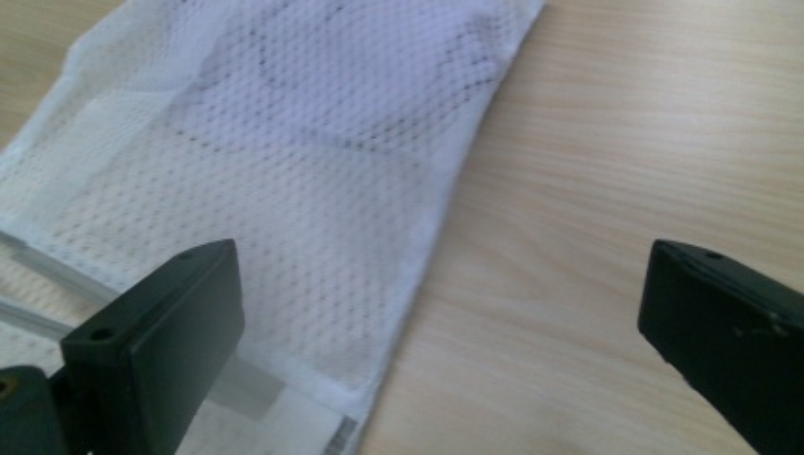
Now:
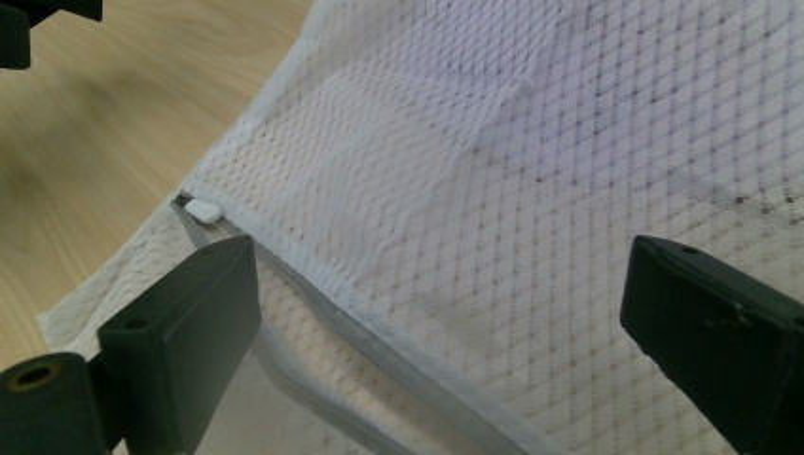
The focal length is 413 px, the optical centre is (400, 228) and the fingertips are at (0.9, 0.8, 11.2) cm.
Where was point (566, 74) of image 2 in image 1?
[229, 74]
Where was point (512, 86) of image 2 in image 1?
[186, 83]
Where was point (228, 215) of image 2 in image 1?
out of view
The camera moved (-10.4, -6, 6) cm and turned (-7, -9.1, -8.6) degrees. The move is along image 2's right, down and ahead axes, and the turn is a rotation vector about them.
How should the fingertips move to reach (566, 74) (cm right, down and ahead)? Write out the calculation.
Same point in image 1: (229, 74)
Lens distortion: small
Without the rotation = (229, 74) rotated by (7, 9.1, 8.6) degrees = (322, 3)
Shift in x = 322 - 566 = -244 px
Pixels from centre = 322 - 400 = -78 px
Depth = (focal length * move right - pixels from centre * move ahead) / shift = (413 * (-10.4) - (-78) * 6) / (-244) = (-4295.2 - (-468)) / (-244) = -3827.2 / (-244) = 15.7 cm
Right of the camera = (x - centre x) * depth / focal length = (566 - 400) * 15.7 / 413 = 6.3 cm
Down from the camera = (y - centre y) * depth / focal length = (74 - 228) * 15.7 / 413 = -5.9 cm
Offset = (right, down, depth) - fingertips = (6.3, -5.9, 15.7) - (0.9, 0.8, 11.2) = (5.4, -6.7, 4.5) cm
If I closed now, would that point be between the fingertips? no
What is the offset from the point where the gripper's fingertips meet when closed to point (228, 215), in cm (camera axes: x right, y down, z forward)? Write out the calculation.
Same point in image 1: out of view, so can't triangulate
Estimated depth: about 19.7 cm
Right of the camera = (x - centre x) * depth / focal length = (228 - 400) * 19.7 / 413 = -8.2 cm
Down from the camera = (y - centre y) * depth / focal length = (215 - 228) * 19.7 / 413 = -0.6 cm
Offset = (right, down, depth) - fingertips = (-8.2, -0.6, 19.7) - (0.9, 0.8, 11.2) = (-9.1, -1.4, 8.5) cm
If I closed now, would that point be between the fingertips? no
